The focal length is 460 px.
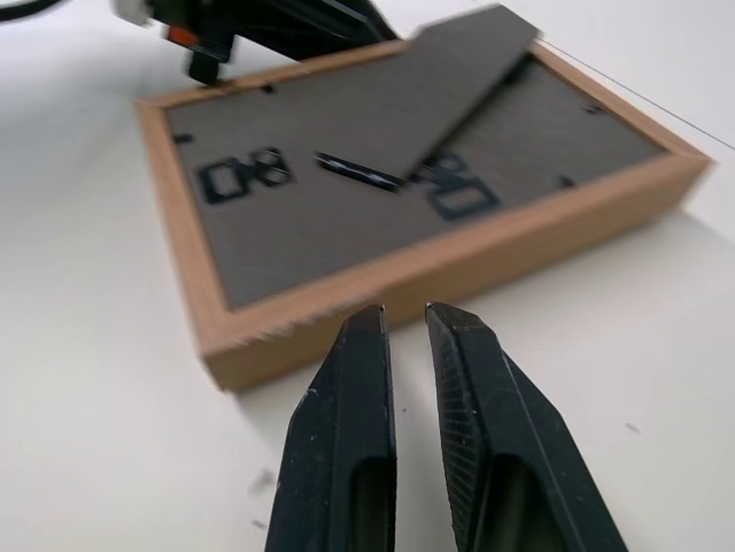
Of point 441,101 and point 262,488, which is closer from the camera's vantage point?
point 262,488

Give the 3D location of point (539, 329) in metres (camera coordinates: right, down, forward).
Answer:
(0.052, 0.016, 0.134)

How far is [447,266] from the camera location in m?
0.122

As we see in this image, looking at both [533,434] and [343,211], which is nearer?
[533,434]

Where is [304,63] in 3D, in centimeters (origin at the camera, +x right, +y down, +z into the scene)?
(-2.4, -8.8, 18.9)

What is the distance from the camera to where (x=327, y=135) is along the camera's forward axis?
0.159m

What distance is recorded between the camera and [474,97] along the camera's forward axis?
16.9cm

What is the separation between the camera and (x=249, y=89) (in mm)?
179

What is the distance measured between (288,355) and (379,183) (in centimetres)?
6.0

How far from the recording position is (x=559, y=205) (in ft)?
0.441

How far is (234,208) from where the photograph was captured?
5.39 inches

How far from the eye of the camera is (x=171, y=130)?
0.163 metres

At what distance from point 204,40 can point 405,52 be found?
0.272 feet

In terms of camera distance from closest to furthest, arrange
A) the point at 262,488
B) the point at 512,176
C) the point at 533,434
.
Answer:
the point at 533,434, the point at 262,488, the point at 512,176

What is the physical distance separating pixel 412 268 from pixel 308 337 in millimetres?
32

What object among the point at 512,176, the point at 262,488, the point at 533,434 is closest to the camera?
the point at 533,434

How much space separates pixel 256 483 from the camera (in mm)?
108

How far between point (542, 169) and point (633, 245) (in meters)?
0.043

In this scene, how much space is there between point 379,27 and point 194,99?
0.305 feet

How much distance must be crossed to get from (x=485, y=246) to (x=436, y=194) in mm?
26

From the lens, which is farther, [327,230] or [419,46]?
[419,46]

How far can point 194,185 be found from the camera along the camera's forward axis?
144mm

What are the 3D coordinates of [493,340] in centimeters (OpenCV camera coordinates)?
(2.2, 1.1, 7.6)
